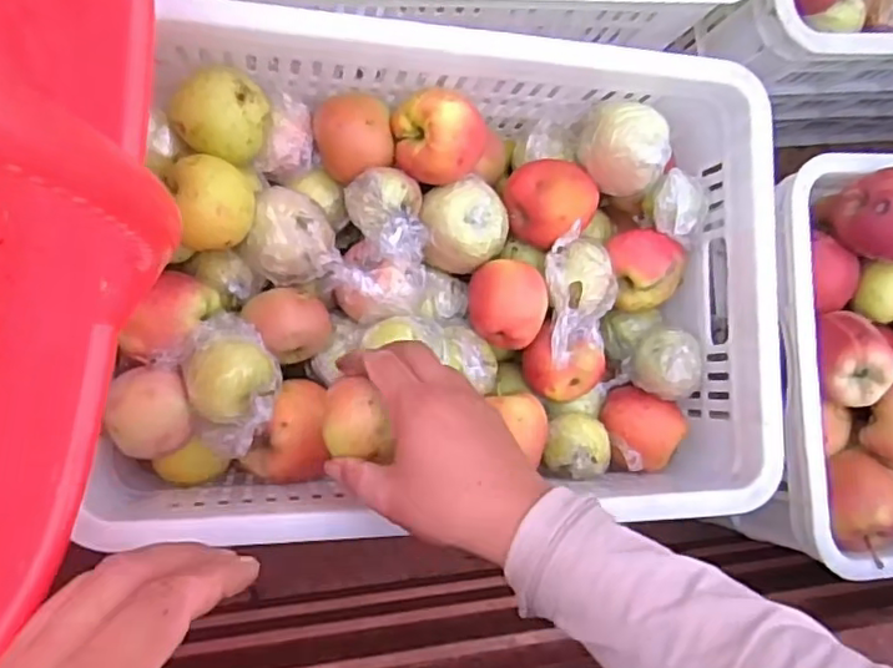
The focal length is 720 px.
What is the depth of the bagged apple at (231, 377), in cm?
54.3
